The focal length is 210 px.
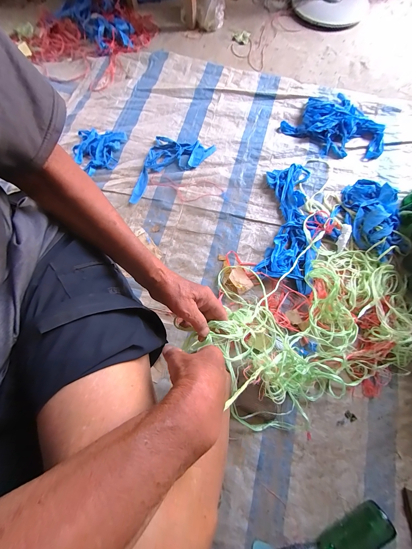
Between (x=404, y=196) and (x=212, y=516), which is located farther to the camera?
(x=404, y=196)

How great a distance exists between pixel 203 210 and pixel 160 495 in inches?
31.21

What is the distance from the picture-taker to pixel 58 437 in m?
0.200

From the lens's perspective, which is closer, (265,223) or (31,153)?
(31,153)

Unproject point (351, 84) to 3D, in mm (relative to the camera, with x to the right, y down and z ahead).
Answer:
(765, -998, 1108)

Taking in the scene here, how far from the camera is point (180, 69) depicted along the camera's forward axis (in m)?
1.156

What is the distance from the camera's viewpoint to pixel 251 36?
4.388ft

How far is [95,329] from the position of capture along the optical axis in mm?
256

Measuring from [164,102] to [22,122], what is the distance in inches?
42.79

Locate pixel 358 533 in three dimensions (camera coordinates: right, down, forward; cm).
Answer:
(41.8, 71.0, 57.7)

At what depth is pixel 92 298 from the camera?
0.283m

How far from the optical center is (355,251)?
2.609 ft

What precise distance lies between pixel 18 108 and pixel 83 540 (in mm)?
362

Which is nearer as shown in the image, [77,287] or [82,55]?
[77,287]

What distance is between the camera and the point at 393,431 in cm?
65.6

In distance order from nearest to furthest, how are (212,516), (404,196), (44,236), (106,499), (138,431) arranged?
(106,499) → (138,431) → (212,516) → (44,236) → (404,196)

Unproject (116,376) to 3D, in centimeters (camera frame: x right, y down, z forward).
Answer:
(-10.1, 11.5, 23.7)

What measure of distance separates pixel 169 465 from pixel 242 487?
648 mm

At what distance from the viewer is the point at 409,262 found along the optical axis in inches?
31.21

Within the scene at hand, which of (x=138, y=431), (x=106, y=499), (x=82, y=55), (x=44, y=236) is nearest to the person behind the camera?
(x=106, y=499)

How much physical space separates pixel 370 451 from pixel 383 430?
7.7cm

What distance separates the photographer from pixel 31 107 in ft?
0.735

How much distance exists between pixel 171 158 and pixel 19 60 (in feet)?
2.533
